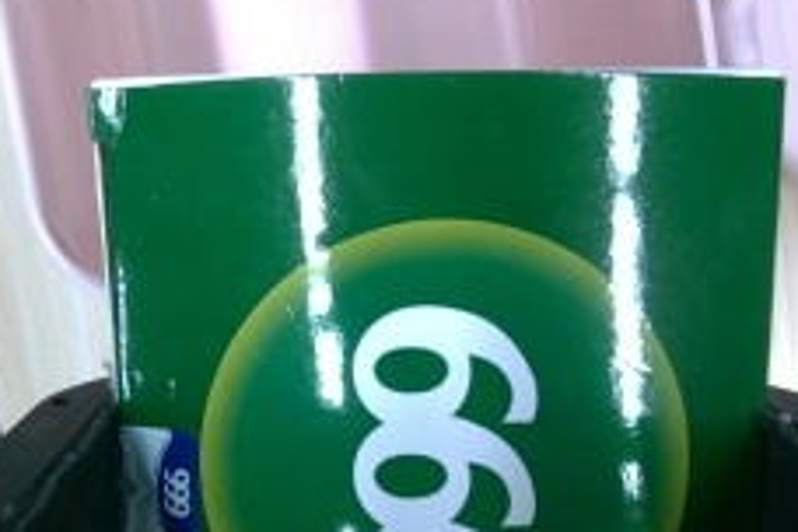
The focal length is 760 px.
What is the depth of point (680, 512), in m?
0.084
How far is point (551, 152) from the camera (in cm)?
7.8
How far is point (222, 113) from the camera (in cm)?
7.9
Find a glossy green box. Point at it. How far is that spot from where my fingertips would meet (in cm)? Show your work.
Where the fingertips would meet: at (416, 411), depth: about 11.2 cm
Glossy green box: at (442, 260), depth: about 8.0 cm
Ahead = object depth - fingertip depth = 8.0 - 11.2 = -3.2 cm
Right of the fingertips: about 0.0 cm
Down from the fingertips: about -1.8 cm
Total distance = sqrt(ahead^2 + right^2 + down^2) = sqrt((-3.2)^2 + 0.0^2 + (-1.8)^2) = 3.7 cm
